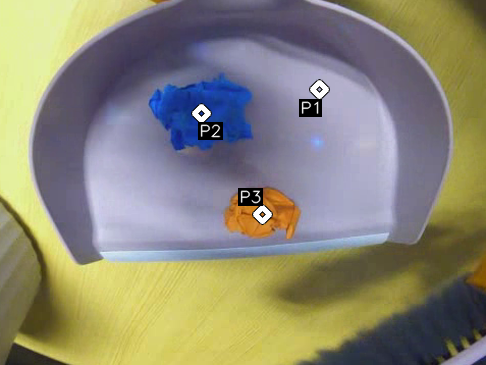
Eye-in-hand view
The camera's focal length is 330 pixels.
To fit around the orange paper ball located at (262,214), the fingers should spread 4.0 centimetres.
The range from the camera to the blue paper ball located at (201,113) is 15.3 centimetres.
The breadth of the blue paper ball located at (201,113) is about 4.4 centimetres.
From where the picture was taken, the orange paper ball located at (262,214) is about 17.0 centimetres away.
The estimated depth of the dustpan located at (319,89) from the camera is 16.2 centimetres.
